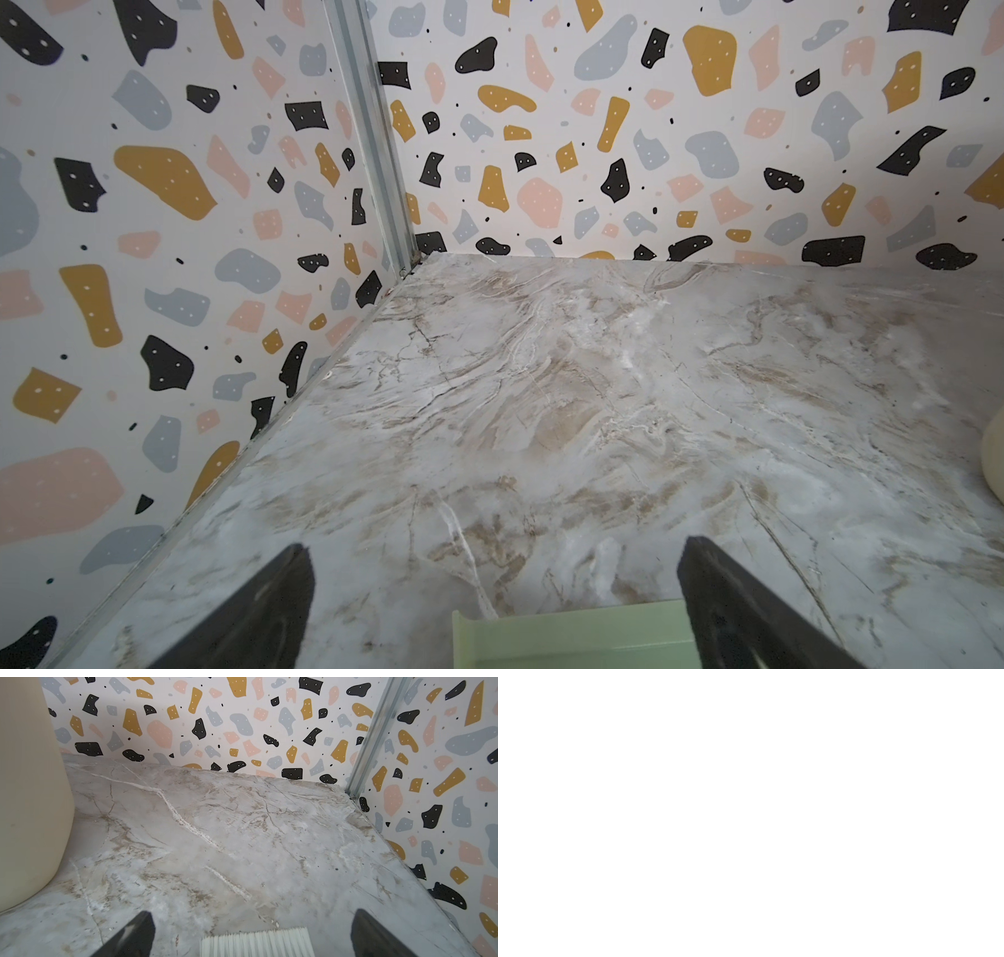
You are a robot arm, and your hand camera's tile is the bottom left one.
the white-bristled brush near 257,954 depth along approach from the jaw tips: 4.8cm
planar end effector move to the white-bristled brush near 257,954: right 0.6cm / down 11.3cm
